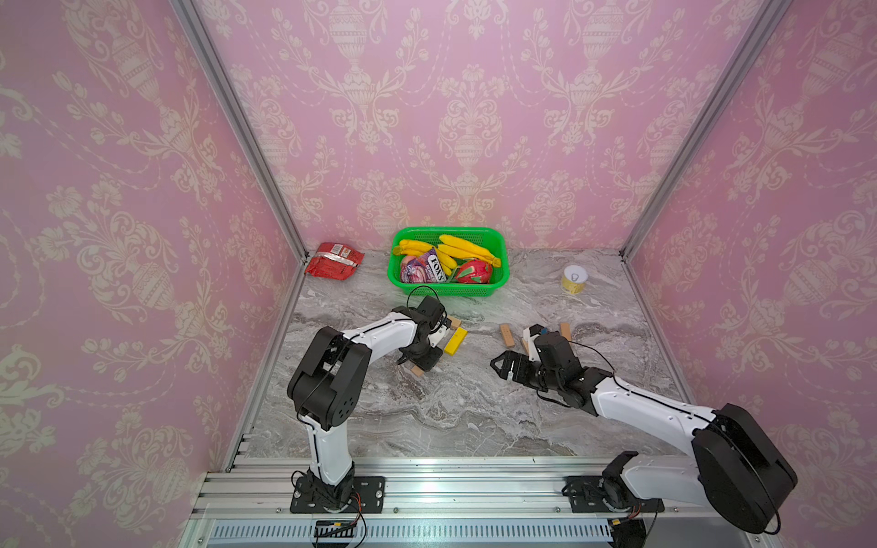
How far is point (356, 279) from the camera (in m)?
1.163
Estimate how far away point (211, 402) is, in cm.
80.2
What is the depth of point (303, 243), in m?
1.237
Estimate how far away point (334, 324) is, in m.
1.045
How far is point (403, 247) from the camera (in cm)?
110.7
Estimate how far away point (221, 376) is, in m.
0.831
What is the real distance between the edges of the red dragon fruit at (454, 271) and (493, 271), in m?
0.122
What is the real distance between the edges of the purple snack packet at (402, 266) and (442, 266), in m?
0.130
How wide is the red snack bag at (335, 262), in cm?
15.9
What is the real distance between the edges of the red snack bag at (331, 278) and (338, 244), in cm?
12.6
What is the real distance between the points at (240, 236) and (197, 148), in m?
0.232
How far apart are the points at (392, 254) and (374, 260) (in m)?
0.152
